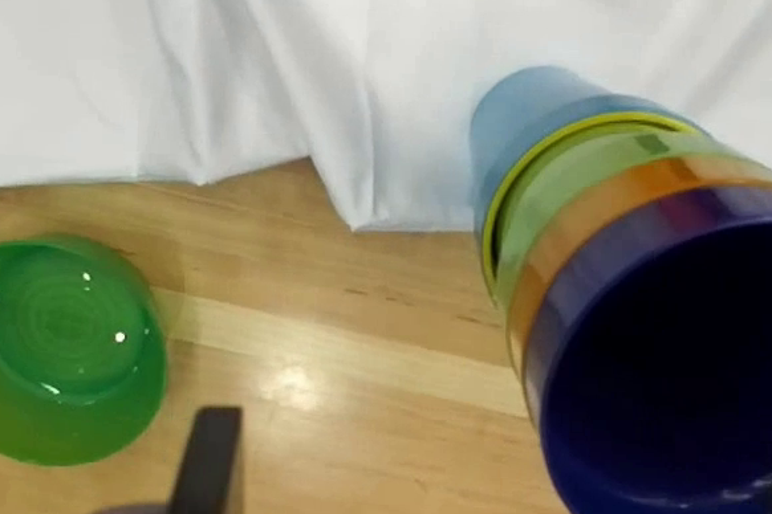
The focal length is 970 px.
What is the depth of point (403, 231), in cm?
48.1
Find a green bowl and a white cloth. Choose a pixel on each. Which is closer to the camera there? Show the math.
Green bowl: at (37, 330), depth ≈ 50.7 cm
White cloth: at (196, 25), depth ≈ 41.9 cm
Comparison: 41.9 < 50.7
Closer to the camera: white cloth
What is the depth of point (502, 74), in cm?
44.3
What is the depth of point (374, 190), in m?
0.445
